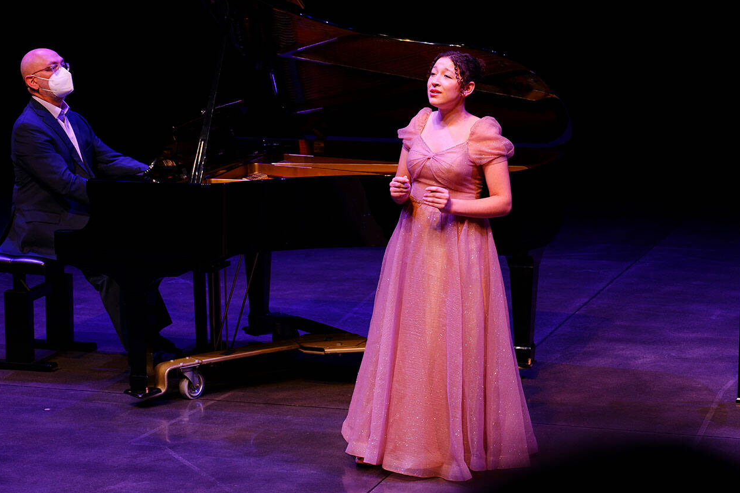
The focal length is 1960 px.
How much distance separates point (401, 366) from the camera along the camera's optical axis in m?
6.39

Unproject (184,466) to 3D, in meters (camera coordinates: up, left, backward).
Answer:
(-0.75, 0.63, -6.66)

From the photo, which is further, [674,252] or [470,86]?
[674,252]

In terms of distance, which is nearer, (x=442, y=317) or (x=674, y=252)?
(x=442, y=317)

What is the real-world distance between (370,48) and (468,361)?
300 cm

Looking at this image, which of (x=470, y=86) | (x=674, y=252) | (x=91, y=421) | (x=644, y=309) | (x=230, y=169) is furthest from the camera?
(x=674, y=252)

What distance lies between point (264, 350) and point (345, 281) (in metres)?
4.03

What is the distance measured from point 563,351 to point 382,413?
3279mm

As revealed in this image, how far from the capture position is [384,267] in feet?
21.7

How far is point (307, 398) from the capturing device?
8172mm

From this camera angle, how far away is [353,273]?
43.0ft

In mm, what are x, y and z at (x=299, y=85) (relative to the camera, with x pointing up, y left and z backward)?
(791, 344, -9578)

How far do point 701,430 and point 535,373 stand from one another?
5.26ft

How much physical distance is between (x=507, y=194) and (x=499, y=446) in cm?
85

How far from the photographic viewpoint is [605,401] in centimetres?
803

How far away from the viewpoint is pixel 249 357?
8.66m

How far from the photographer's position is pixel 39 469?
260 inches

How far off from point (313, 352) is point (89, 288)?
12.7 feet

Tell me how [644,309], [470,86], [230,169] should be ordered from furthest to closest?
1. [644,309]
2. [230,169]
3. [470,86]

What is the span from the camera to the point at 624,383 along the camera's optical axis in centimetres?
851

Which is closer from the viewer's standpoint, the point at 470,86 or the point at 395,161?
the point at 470,86

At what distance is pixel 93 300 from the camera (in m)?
11.6

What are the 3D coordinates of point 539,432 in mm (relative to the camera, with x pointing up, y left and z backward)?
(-696, -634, -7332)
